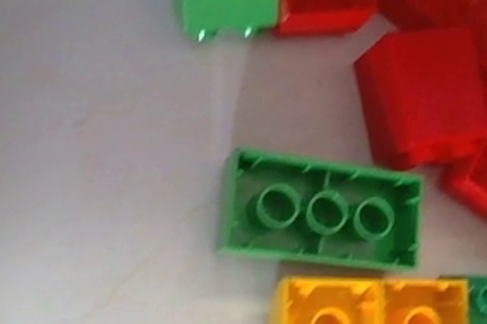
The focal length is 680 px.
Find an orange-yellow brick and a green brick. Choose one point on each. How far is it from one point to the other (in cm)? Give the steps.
Orange-yellow brick: at (326, 319), depth ≈ 21.3 cm
Green brick: at (299, 208), depth ≈ 21.1 cm
Offset in the image plane ≈ 3.6 cm
Depth offset = 21.3 - 21.1 = 0.2 cm
Total distance = √(offset in the image plane² + depth offset²) = √(3.6² + 0.2²) = 3.6 cm
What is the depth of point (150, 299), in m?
0.213
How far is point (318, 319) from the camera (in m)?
0.212
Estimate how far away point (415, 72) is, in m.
0.220
